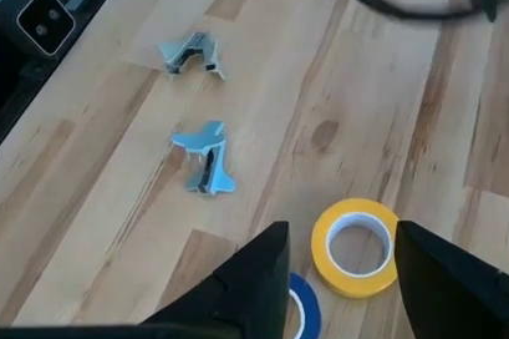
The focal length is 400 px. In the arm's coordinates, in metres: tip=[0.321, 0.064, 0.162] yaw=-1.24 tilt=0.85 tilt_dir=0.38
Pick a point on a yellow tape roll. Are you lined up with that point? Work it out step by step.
Yellow tape roll: at (357, 246)
Where the gripper would land if lowered straight down: (340, 321)
Offset right in the image ~ 0.013 m
Offset up in the image ~ 0.050 m
Image right, in the arm's axes = (cos(yaw), sin(yaw)) = (cos(-1.24), sin(-1.24)) = (0.325, -0.946)
Image up, in the arm's axes = (-sin(yaw), cos(yaw)) = (0.946, 0.325)
Move = offset right * image right + offset up * image up = 0.013 * (0.325, -0.946) + 0.050 * (0.946, 0.325) = (0.052, 0.004) m
Target = tip + move = (0.321, 0.064) + (0.052, 0.004) = (0.373, 0.068) m
Distance to move = sqrt(0.052**2 + 0.004**2) = 0.052 m
Lined up (within 0.02 m)? 0.052 >= 0.02, so no
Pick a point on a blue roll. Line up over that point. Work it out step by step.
Blue roll: at (303, 315)
Where the gripper would land if lowered straight down: (340, 321)
Offset right in the image ~ -0.023 m
Offset up in the image ~ 0.001 m
Image right, in the arm's axes = (cos(yaw), sin(yaw)) = (cos(-1.24), sin(-1.24)) = (0.325, -0.946)
Image up, in the arm's axes = (-sin(yaw), cos(yaw)) = (0.946, 0.325)
Move = offset right * image right + offset up * image up = -0.023 * (0.325, -0.946) + 0.001 * (0.946, 0.325) = (-0.007, 0.022) m
Target = tip + move = (0.321, 0.064) + (-0.007, 0.022) = (0.314, 0.086) m
Distance to move = sqrt((-0.007)**2 + 0.022**2) = 0.023 m
Lined up already (within 0.02 m)? 0.023 >= 0.02, so no
